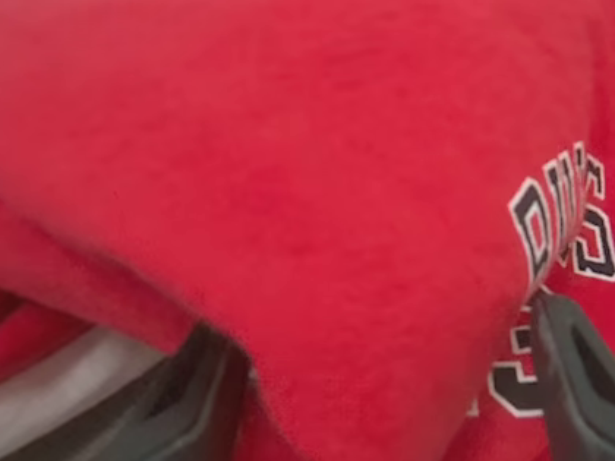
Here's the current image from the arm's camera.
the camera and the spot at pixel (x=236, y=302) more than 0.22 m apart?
Nope.

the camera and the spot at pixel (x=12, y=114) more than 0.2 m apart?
Nope.

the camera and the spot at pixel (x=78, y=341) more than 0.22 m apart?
Nope.

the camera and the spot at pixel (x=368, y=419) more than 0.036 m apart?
Yep.

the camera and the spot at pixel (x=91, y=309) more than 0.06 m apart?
Yep.

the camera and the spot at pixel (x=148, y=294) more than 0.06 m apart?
Yep.

